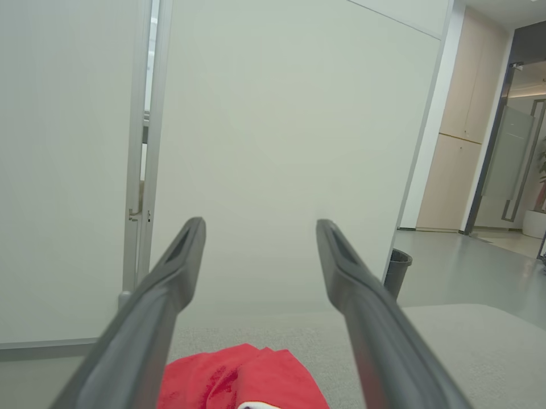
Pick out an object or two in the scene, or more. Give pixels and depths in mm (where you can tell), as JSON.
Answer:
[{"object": "clothing", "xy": [239, 383]}, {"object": "black bin", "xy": [397, 272], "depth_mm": 1409}]

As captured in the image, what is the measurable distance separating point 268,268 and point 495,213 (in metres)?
4.473

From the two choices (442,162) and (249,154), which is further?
(442,162)

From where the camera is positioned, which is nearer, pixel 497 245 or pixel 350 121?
pixel 350 121

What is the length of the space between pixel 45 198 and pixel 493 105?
471.5 cm

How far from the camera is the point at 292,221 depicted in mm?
1022

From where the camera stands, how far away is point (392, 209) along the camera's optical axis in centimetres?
119.9

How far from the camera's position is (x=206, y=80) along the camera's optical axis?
794 mm

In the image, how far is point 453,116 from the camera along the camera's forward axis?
3.446 metres

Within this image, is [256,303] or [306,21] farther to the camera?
[256,303]

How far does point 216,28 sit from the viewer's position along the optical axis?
2.527 feet

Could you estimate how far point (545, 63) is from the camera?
11.415 ft

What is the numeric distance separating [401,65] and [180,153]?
84.9 centimetres

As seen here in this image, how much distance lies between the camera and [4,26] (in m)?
0.575

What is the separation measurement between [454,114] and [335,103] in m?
3.232

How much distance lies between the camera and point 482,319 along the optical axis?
76.8cm

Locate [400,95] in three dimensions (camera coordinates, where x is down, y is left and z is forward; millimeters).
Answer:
(-406, -474, 1067)

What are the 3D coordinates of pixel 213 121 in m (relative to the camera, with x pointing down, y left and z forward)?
(-0.251, 0.181, 0.831)
